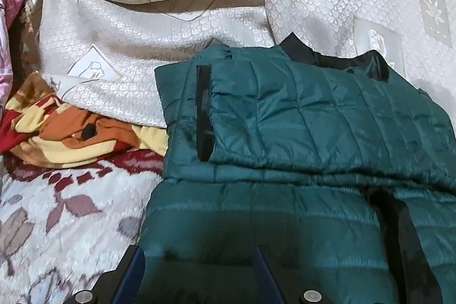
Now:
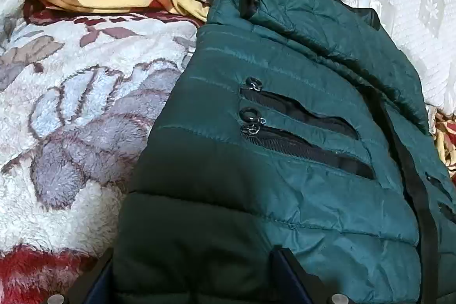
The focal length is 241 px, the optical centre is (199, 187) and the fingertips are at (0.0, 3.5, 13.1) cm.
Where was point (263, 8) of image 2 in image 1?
[219, 143]
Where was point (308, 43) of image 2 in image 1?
[292, 169]
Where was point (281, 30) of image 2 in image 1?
[252, 166]
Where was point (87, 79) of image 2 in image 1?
[45, 292]
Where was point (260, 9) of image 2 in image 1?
[216, 145]
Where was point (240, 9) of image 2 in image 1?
[198, 145]
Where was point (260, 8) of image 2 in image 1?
[216, 144]
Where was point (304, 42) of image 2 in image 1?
[288, 169]
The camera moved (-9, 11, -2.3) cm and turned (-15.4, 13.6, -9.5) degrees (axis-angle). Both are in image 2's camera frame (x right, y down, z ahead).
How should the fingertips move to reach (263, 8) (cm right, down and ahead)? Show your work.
Match in image 1: (219, 143)
Lens distortion: too large to triangulate
Estimated depth ≈ 21.0 cm
Right of the camera ≈ 7.2 cm
Down from the camera ≈ -20.3 cm
Offset = (right, down, depth) - fingertips = (7.2, -20.3, 21.0) - (0.0, 3.5, 13.1) = (7.2, -23.8, 7.9) cm
If I closed now, would that point be between the fingertips? no
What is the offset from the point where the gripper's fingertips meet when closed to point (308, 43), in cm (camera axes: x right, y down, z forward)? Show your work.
Match in image 1: (292, 169)
Lens distortion: too large to triangulate
Estimated depth ≈ 22.8 cm
Right of the camera ≈ 12.9 cm
Down from the camera ≈ -17.1 cm
Offset = (right, down, depth) - fingertips = (12.9, -17.1, 22.8) - (0.0, 3.5, 13.1) = (12.9, -20.6, 9.7) cm
If I closed now, would that point be between the fingertips? no
